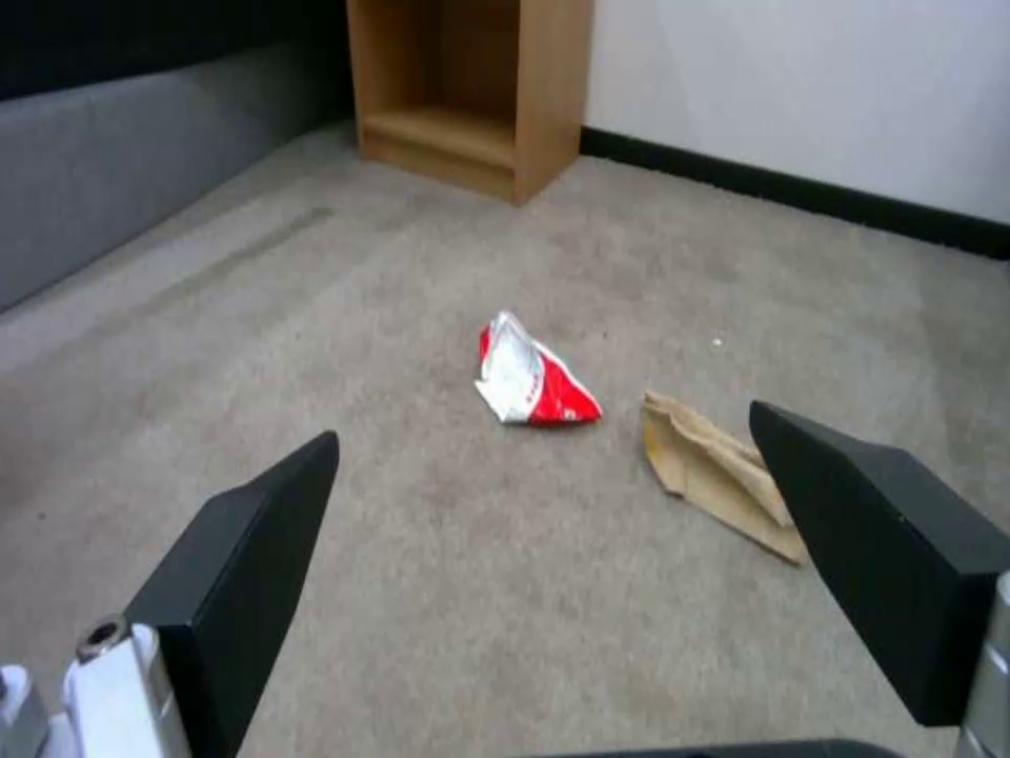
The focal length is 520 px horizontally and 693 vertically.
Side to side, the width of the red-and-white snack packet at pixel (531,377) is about 9.8 cm.
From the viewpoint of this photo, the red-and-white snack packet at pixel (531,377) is 58.2 cm away.
